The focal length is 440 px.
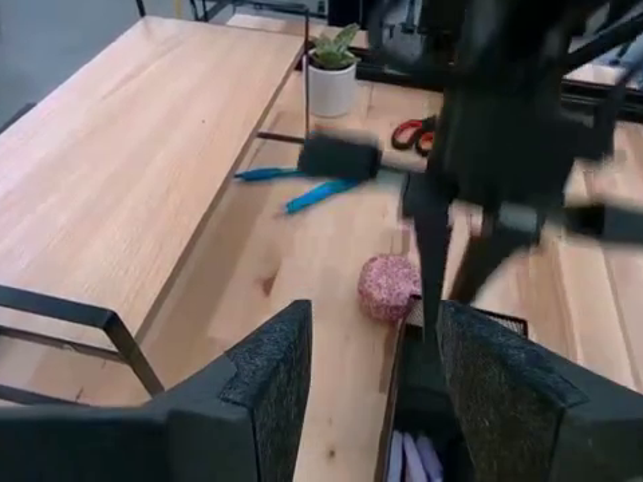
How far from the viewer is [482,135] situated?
0.681ft

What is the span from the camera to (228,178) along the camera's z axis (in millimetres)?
345

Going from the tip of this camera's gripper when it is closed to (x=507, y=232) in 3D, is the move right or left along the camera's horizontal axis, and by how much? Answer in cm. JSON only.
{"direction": "right", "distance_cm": 7.9}

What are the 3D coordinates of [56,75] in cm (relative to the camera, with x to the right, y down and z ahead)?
(-131.4, -82.2, 220.3)

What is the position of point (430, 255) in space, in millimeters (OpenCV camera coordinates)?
(59, 8, 232)

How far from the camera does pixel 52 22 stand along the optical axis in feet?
8.511

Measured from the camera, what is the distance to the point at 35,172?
0.335 meters

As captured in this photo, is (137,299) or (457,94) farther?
(137,299)

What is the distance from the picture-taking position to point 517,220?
0.214 m

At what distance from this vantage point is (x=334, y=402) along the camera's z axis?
37.0 cm

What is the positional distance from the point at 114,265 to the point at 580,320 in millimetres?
426

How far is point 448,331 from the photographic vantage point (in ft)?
0.320

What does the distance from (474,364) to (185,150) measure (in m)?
0.323

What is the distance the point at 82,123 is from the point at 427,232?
314 millimetres

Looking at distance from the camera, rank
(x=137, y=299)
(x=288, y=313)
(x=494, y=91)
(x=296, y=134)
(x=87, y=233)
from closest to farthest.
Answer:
(x=288, y=313) → (x=494, y=91) → (x=137, y=299) → (x=87, y=233) → (x=296, y=134)

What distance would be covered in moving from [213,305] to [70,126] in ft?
0.662

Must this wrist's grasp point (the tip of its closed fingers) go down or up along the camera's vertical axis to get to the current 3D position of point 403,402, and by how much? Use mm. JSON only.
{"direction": "down", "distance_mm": 118}

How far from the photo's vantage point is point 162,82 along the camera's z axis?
426mm

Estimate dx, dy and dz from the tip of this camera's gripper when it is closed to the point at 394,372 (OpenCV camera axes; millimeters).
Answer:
(49, 95, 266)

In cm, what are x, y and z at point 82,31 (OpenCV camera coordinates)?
(-136.3, -119.6, 252.4)

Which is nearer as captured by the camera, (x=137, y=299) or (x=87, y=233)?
(x=137, y=299)

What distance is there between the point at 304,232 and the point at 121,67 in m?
0.251

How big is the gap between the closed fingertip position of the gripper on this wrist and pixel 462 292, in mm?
146

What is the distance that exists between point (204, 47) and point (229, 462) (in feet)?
1.644

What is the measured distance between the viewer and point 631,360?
39.8cm

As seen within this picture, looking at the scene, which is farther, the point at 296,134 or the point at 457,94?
the point at 296,134

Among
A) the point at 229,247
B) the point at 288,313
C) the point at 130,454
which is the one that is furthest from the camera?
the point at 229,247
